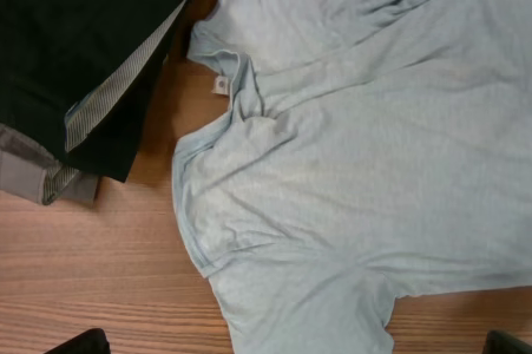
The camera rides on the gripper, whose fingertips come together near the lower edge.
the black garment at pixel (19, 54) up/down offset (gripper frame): up by 0.054 metres
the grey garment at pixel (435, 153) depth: 0.439 metres
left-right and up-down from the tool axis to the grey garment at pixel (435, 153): right by 0.157 metres; down by 0.060 metres
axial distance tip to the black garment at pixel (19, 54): 0.230 metres
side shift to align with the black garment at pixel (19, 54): left by 0.206 metres
